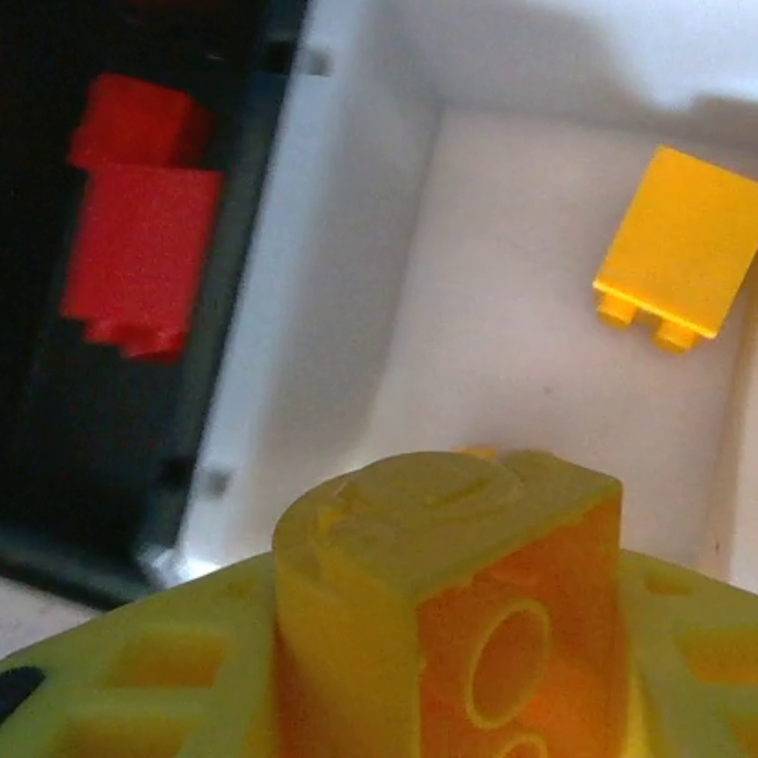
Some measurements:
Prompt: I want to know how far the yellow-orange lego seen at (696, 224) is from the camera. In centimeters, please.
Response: Its depth is about 17.3 centimeters.

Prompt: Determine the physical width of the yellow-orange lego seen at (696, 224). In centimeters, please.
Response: roughly 3.1 centimeters

